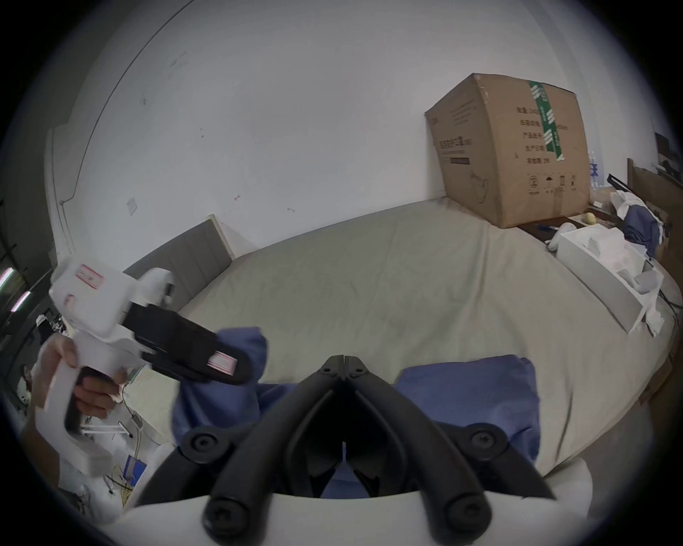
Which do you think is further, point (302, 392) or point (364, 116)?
point (364, 116)

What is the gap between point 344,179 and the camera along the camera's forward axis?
1.078 meters

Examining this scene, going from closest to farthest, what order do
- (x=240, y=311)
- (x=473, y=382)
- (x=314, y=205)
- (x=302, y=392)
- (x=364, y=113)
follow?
1. (x=302, y=392)
2. (x=473, y=382)
3. (x=240, y=311)
4. (x=364, y=113)
5. (x=314, y=205)

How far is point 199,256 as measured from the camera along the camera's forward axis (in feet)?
3.523

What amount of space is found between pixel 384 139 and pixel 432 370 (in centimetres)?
111.6

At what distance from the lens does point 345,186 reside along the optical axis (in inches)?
43.30

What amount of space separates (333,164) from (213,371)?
115.2cm

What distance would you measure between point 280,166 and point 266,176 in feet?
0.374

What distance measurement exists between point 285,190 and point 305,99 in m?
0.572

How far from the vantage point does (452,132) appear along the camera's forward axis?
62.7cm

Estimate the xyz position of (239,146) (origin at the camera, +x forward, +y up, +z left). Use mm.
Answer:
(1019, 808, 643)

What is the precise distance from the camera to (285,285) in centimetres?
64.5

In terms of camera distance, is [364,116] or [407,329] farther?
[364,116]

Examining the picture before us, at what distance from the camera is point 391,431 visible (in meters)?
0.051

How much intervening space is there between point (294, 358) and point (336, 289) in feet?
0.715

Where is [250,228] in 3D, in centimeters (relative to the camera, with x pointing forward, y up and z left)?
(130.1, 31.4, 63.4)

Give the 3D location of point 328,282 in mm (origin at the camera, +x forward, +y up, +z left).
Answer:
(572, -27, 35)

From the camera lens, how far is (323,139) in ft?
3.193

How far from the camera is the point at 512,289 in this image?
30.0 centimetres

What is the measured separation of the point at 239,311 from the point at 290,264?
29.5cm

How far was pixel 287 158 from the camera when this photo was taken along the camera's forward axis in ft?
3.434

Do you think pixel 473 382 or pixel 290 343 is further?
pixel 290 343

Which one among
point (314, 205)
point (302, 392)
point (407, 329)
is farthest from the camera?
point (314, 205)
